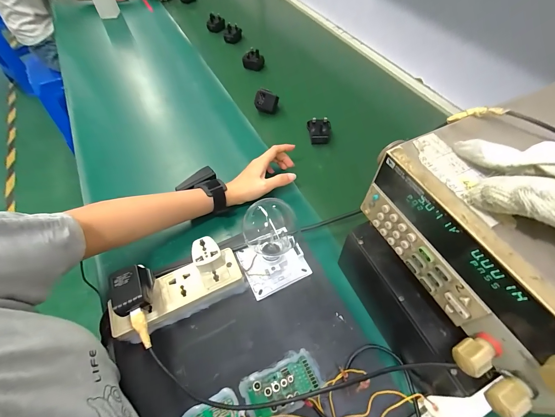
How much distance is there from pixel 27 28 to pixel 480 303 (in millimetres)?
1582

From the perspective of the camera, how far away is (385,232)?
282 millimetres

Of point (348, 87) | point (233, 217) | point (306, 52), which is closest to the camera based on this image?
point (233, 217)

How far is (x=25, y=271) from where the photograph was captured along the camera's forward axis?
0.256m

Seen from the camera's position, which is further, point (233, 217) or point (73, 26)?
point (73, 26)

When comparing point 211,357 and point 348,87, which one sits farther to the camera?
point 348,87

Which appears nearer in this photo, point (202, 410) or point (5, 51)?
point (202, 410)

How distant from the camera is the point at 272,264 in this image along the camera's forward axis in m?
0.382

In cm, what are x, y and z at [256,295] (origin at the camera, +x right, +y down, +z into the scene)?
(-2.9, 12.1, 37.9)

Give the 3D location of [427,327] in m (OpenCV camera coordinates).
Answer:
(0.145, 0.115, 0.264)

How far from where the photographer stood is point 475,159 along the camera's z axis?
0.717 feet

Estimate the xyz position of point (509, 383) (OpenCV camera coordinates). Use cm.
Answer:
(16.7, 12.5, 19.6)

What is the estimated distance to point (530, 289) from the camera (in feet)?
0.565

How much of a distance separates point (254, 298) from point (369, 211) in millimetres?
198

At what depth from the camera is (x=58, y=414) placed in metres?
0.204

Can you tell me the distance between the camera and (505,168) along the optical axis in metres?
0.203

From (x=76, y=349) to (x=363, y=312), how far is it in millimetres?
321

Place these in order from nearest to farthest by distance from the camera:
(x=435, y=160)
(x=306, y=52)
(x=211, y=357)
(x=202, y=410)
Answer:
(x=435, y=160) < (x=202, y=410) < (x=211, y=357) < (x=306, y=52)

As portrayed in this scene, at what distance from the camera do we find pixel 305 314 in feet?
1.207

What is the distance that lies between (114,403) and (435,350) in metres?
0.304

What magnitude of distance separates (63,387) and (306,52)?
0.889 meters

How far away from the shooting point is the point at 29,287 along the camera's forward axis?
268 millimetres

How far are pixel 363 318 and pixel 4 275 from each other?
38.3cm
